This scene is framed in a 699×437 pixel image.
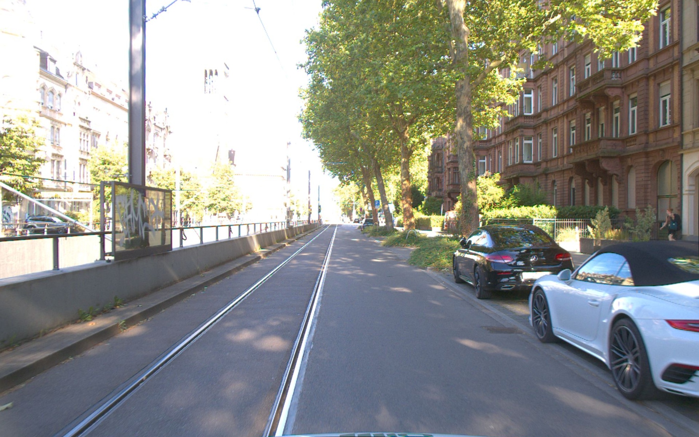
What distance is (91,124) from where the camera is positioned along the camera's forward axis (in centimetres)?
7220

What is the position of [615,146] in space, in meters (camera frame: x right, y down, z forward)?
(14.75, -3.68, 33.28)

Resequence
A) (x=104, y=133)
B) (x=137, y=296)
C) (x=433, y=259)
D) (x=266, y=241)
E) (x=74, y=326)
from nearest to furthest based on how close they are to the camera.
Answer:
(x=74, y=326), (x=137, y=296), (x=433, y=259), (x=266, y=241), (x=104, y=133)

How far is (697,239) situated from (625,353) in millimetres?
1590

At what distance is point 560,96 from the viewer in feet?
141

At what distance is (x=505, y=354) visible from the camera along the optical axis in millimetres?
6963

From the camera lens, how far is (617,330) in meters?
5.54

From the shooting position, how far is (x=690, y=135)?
27.0 metres

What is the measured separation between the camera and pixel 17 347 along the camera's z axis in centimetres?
625

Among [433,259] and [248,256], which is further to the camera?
[248,256]

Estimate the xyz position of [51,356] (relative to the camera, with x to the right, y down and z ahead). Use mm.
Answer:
(-3087, 1373, 5979)

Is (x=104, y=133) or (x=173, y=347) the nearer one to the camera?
(x=173, y=347)

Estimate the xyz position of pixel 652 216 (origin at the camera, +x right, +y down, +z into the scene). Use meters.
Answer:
(13.85, 0.06, 27.40)

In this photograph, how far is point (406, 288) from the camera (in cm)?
1318

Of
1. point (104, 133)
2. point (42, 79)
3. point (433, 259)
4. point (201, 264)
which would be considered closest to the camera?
point (201, 264)

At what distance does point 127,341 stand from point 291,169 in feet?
117

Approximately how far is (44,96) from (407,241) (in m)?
47.3

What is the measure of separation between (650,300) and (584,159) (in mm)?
32684

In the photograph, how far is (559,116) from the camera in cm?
4310

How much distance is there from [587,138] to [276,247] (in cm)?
2278

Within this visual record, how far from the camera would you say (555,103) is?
4522 cm

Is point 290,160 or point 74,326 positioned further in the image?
point 290,160

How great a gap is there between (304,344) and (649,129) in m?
29.0
